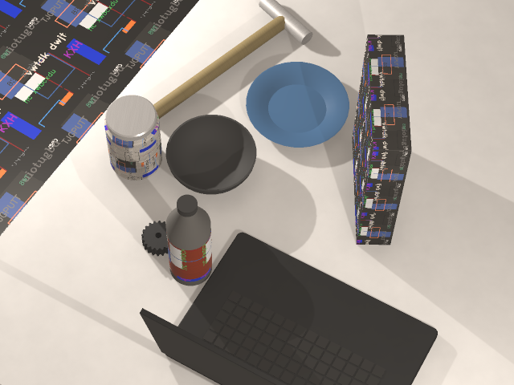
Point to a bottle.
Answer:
(189, 242)

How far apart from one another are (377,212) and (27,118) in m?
1.388

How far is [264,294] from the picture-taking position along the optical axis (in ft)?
6.570

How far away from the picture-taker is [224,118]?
2122 millimetres

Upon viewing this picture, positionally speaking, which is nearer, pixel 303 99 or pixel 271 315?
pixel 271 315

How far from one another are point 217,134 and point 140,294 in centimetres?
30.7

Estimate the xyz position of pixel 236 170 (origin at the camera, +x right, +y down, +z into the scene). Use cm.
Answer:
(-3.3, -3.6, 212.0)

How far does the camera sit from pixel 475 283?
2.031m

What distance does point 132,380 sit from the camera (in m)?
1.941

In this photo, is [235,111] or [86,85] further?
[86,85]

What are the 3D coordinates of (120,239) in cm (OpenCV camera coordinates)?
(-21.7, 7.4, 206.0)

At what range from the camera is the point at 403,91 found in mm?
1866

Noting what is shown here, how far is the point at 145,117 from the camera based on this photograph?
2.019m

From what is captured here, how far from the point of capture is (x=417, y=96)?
7.238 feet

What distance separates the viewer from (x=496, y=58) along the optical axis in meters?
2.248

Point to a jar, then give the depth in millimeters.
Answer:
[133, 137], 2003 millimeters

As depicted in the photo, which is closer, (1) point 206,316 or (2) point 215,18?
(1) point 206,316

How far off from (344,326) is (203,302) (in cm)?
21.7

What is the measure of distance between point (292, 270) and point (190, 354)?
0.850 feet
